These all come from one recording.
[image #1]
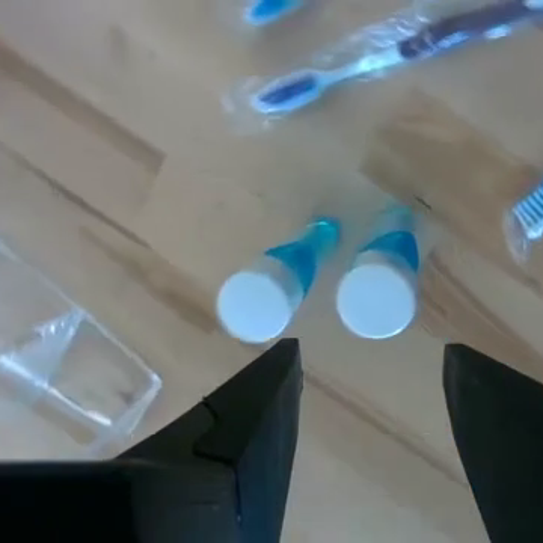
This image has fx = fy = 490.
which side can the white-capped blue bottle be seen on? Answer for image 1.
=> right
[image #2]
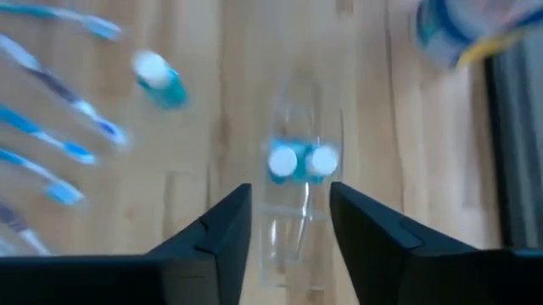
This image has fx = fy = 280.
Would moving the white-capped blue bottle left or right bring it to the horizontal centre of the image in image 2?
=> right
